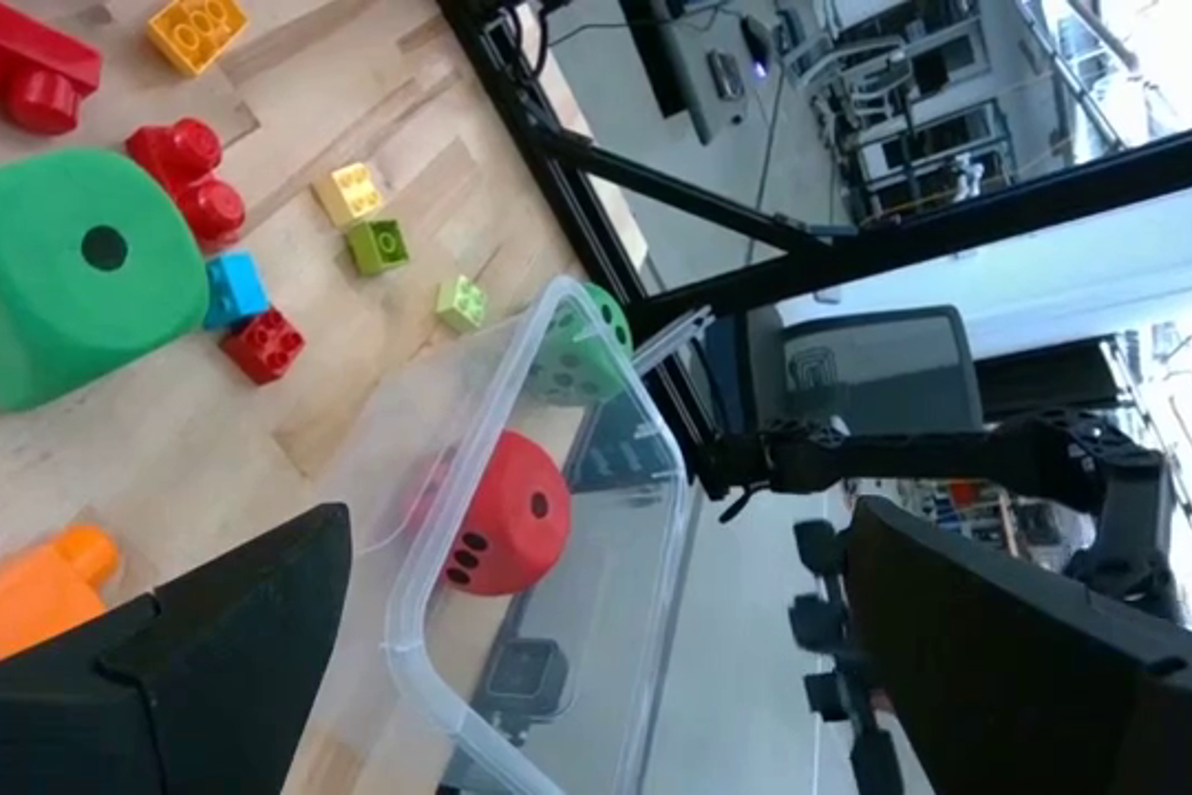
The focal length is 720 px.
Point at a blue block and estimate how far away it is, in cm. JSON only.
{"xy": [237, 288], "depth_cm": 36.1}
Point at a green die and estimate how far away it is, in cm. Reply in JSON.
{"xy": [45, 266], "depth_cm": 24.4}
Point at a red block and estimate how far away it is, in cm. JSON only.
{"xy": [177, 153], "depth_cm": 35.0}
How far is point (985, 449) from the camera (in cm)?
66.4
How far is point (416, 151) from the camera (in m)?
0.56
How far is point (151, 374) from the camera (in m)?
0.35
